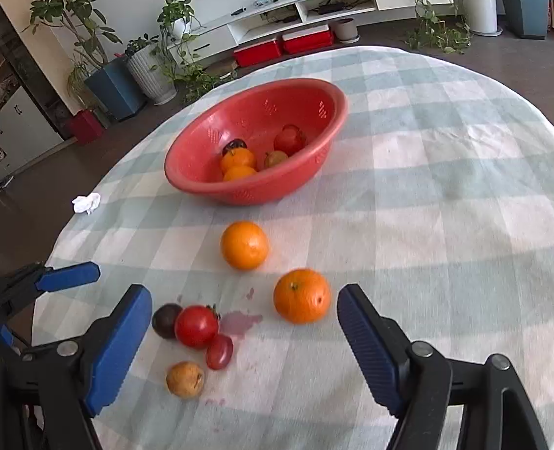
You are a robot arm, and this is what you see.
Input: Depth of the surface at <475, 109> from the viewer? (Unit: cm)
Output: 27.2 cm
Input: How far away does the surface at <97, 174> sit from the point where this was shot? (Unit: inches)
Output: 72.7 in
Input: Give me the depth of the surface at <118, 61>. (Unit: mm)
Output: 2005 mm
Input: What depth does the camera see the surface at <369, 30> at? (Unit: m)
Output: 1.768 m
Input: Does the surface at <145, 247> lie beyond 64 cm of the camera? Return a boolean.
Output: false
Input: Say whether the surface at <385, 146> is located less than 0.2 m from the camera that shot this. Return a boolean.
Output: false
